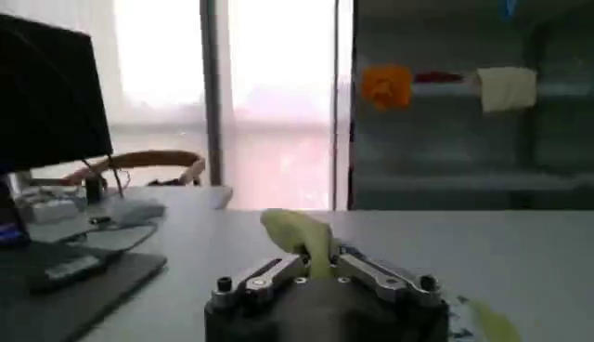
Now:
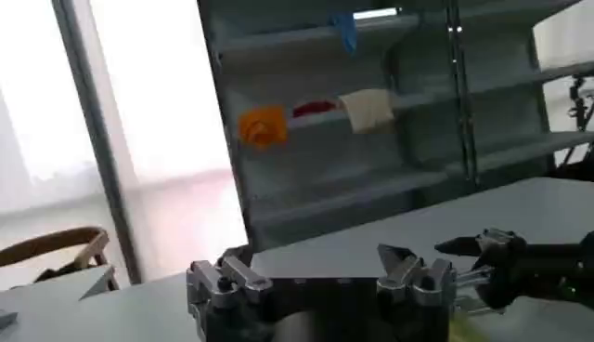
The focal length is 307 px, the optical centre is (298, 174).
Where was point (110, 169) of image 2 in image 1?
[216, 102]
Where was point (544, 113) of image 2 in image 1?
out of view
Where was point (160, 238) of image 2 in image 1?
[246, 177]
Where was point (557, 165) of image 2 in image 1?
out of view
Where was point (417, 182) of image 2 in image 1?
[538, 183]
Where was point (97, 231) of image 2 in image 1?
[197, 158]
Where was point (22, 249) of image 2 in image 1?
[135, 158]
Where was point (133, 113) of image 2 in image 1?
[247, 52]
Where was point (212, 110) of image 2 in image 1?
[322, 62]
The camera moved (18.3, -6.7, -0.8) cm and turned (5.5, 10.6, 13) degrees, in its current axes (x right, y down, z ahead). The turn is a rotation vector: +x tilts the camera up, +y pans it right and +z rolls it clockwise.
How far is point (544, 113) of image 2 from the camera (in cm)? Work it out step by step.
Match in image 1: out of view, so can't triangulate
Depth ≈ 188.2 cm
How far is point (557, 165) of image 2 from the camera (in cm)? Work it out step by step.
Match in image 1: out of view, so can't triangulate
Depth ≈ 196.3 cm
